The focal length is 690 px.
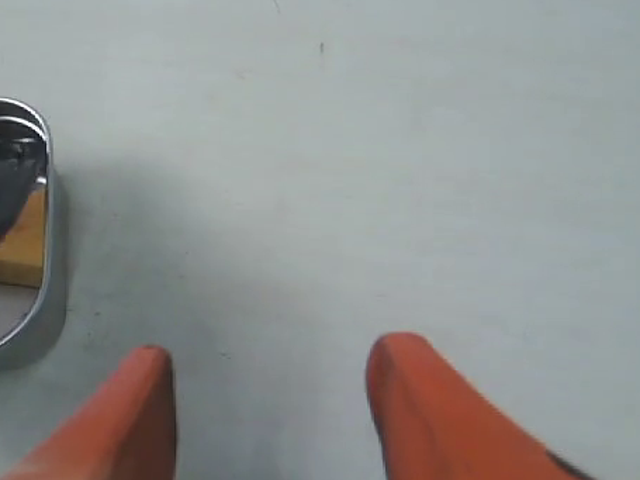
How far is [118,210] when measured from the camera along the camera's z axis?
412 mm

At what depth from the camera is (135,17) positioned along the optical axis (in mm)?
479

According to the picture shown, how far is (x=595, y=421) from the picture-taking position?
0.362 m

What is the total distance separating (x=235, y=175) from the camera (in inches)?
16.65

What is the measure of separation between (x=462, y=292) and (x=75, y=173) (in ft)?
0.797

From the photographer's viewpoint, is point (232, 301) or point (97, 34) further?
point (97, 34)

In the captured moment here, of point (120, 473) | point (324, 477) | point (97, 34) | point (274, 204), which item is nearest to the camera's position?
point (120, 473)

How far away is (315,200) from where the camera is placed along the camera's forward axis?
0.415 m

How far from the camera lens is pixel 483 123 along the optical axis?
1.441ft

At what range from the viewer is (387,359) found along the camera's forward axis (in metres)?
0.112

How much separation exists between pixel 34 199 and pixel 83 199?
0.160 feet

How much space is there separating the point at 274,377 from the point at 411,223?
12.0cm

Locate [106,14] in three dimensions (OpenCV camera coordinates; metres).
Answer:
(-0.152, -0.160, 0.480)

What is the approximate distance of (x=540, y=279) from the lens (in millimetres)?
395

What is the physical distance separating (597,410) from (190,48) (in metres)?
0.329

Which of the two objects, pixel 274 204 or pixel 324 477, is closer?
pixel 324 477

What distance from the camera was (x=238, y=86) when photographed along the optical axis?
452mm

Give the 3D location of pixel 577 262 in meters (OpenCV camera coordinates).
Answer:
(0.142, 0.012, 0.399)

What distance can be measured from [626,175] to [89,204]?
0.320 meters

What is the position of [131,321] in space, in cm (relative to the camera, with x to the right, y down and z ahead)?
(-10.5, 4.5, 38.2)

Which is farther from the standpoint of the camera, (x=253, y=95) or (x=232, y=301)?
(x=253, y=95)

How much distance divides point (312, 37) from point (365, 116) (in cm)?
7.4

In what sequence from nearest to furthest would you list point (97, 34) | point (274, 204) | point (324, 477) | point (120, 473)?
point (120, 473), point (324, 477), point (274, 204), point (97, 34)
